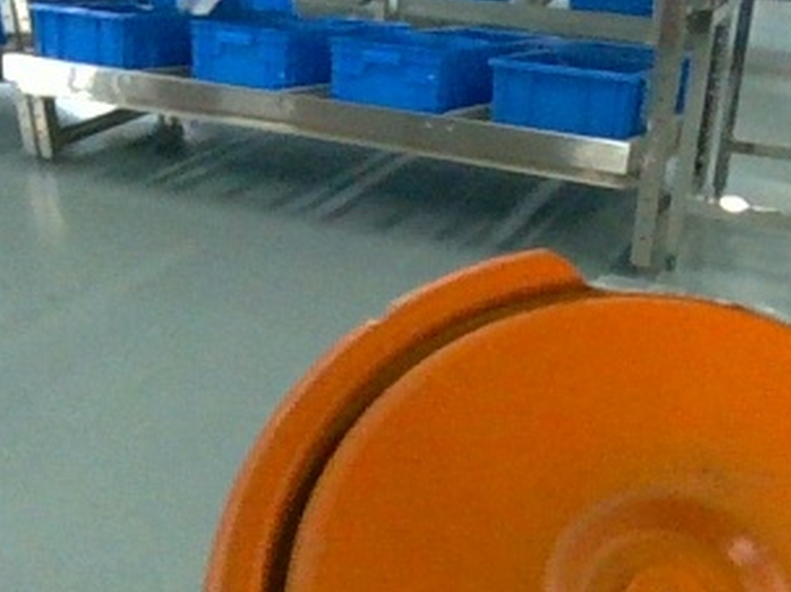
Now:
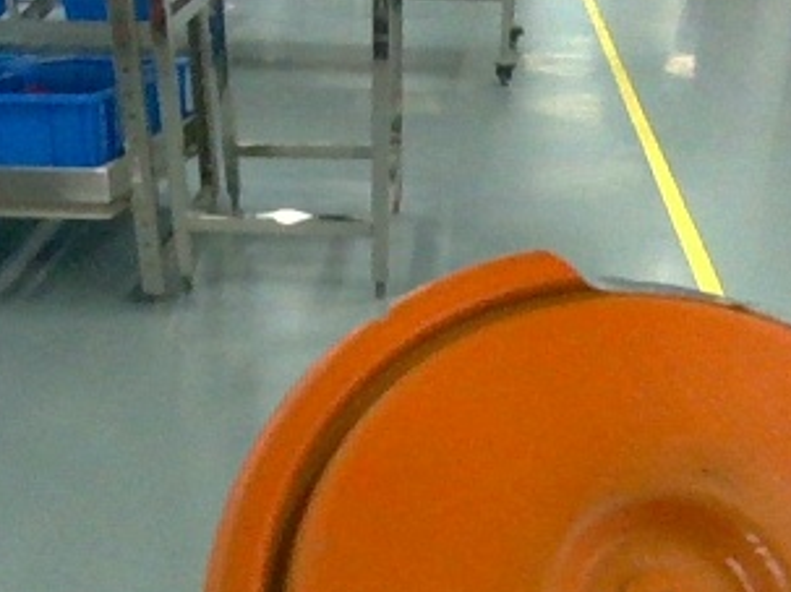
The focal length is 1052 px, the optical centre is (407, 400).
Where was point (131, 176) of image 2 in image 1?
[646, 153]
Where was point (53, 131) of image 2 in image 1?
[588, 103]
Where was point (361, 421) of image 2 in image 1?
moved
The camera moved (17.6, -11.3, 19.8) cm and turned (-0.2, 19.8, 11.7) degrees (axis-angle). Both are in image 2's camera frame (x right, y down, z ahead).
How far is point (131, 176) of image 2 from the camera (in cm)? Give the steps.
In image 1: (646, 153)
Lens distortion: small
Without the rotation = (646, 153) rotated by (0.2, -19.8, -11.7) degrees = (225, 146)
Parallax in x = 225 - 131 = 94 px
Pixels from centre = 225 - 407 = -182 px
Depth = (focal length * move right - pixels from centre * move ahead) / parallax = (1052 * 17.6 - (-182) * 19.8) / 94 = (18515.2 - (-3603.6)) / 94 = 22118.8 / 94 = 235.3 cm
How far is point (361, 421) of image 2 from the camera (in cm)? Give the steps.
In image 1: it moved, so can't triangulate
Depth by eye ≈ 7.3 cm
